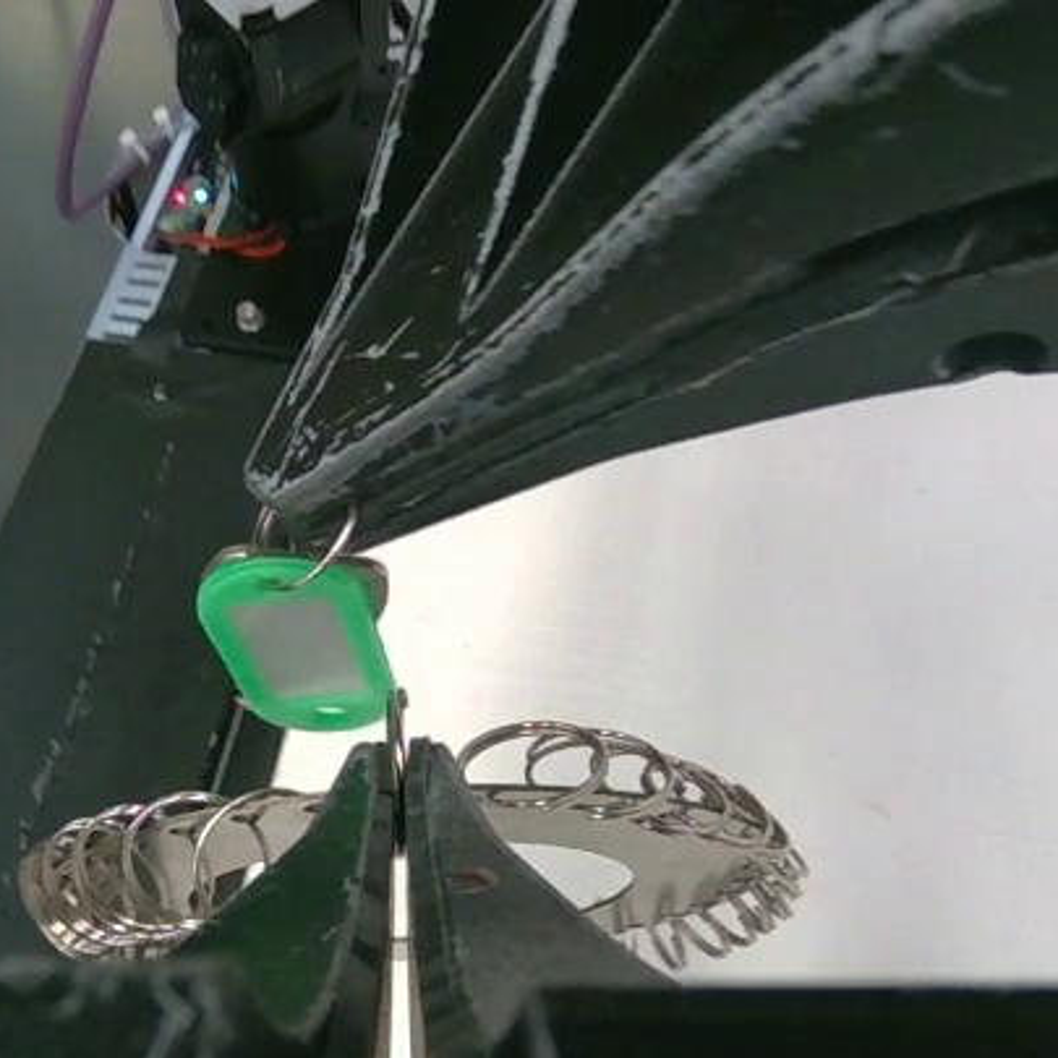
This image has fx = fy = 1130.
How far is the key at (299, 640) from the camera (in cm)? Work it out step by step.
Physical span ≈ 2.2 cm
Edge pixels: (210, 640), (380, 640)
Span in the image = 380 - 210 = 170 px
Distance from the camera = focal length * physical span / span in the image = 1130 * 2.2 / 170 = 14.6 cm
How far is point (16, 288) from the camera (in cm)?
56.6
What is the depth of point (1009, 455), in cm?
47.6
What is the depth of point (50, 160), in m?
0.604
